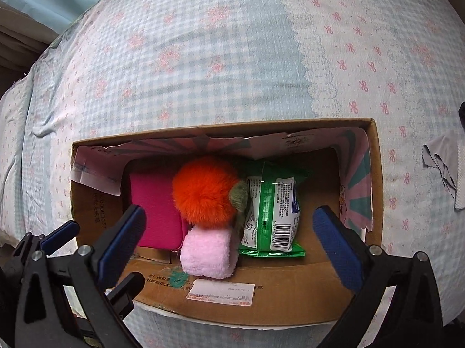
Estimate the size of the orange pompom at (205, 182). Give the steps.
Real span ≈ 7.0 cm
Edge pixels: (202, 227), (207, 156)
Apparent span = √((207 - 202)² + (227 - 156)²) = 71 px
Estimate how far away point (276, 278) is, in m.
0.175
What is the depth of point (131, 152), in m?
0.210
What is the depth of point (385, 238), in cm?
17.3
